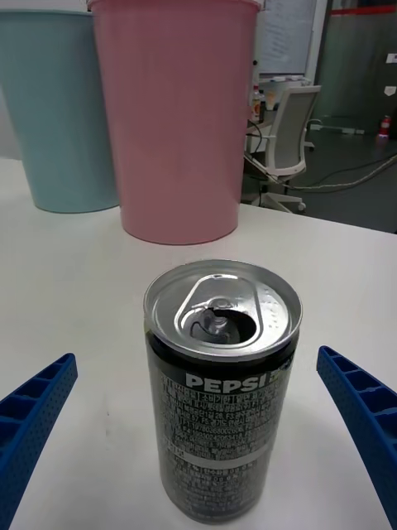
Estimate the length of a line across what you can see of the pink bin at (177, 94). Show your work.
Real size ≈ 14.0 cm
Edges: (108, 122), (246, 122)
Size in pixels = 246 − 108 = 138 px
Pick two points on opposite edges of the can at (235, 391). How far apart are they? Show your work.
Real size ≈ 4.5 cm
Edges: (152, 391), (285, 391)
Size in pixels = 285 − 152 = 133 px
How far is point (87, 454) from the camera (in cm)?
16.5
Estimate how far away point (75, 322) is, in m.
0.25
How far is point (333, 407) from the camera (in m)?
0.19
